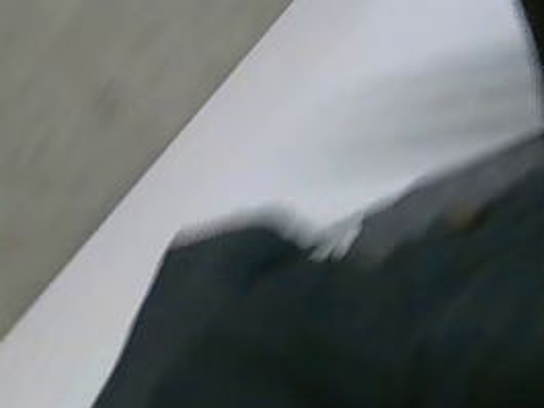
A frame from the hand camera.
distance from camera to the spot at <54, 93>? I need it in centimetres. I'd say 68.5 cm.
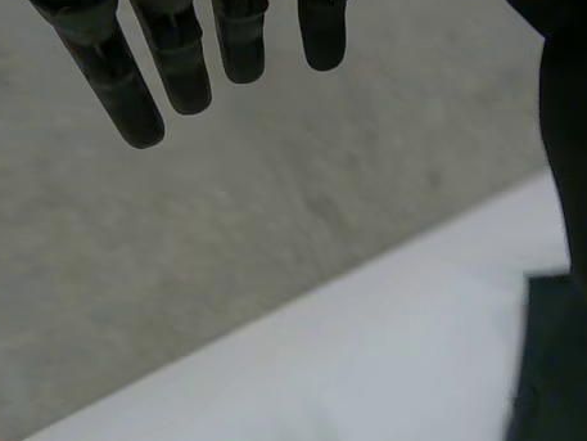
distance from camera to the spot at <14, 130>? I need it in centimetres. I'd say 61.1 cm.
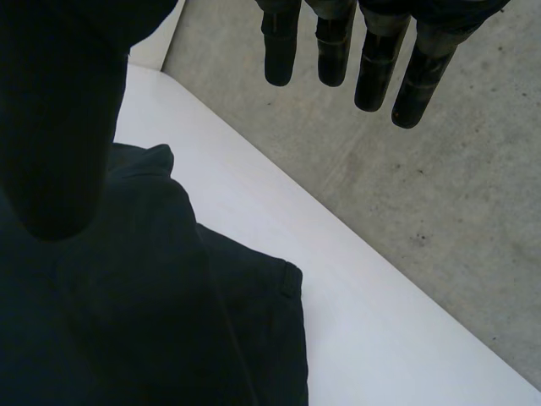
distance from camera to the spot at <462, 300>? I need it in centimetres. I'd say 56.8 cm.
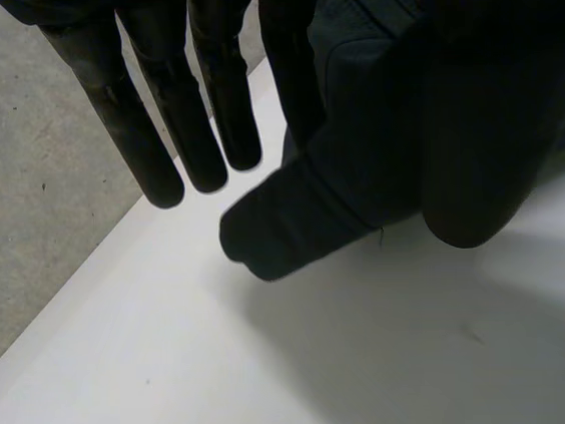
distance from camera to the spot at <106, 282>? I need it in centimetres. I'd say 43.3 cm.
